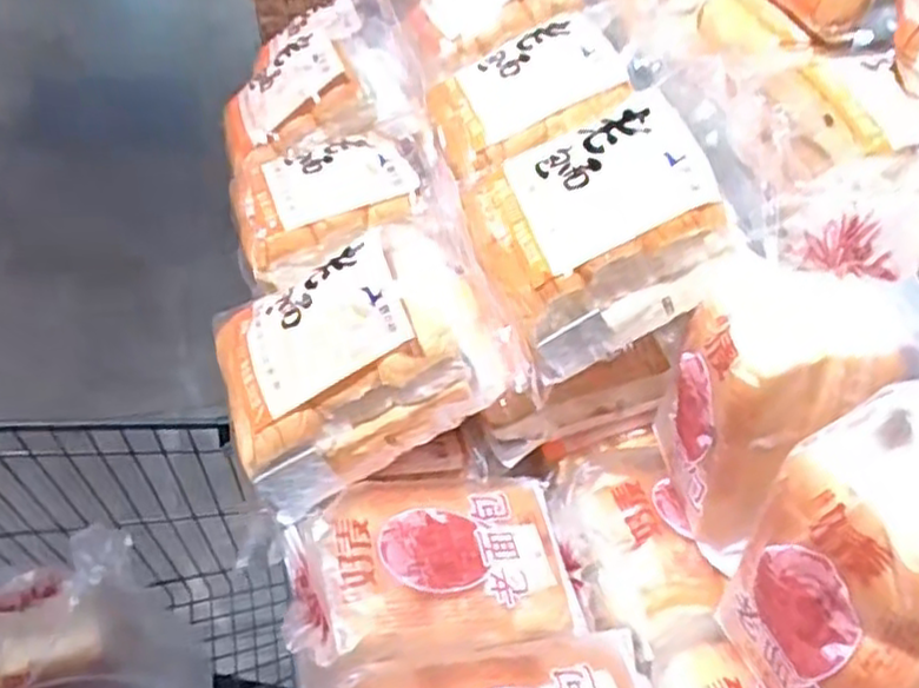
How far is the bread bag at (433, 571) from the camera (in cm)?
56.3
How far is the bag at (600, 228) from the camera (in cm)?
58.8
